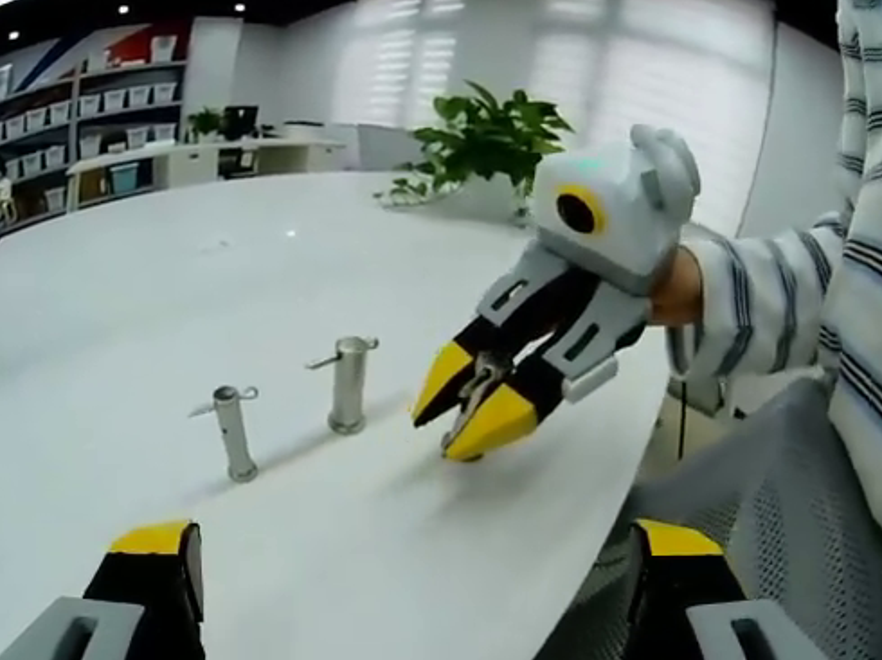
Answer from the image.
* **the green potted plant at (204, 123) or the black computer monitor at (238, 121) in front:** green potted plant
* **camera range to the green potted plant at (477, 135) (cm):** 78.5
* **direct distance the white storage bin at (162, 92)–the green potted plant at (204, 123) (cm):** 196.4
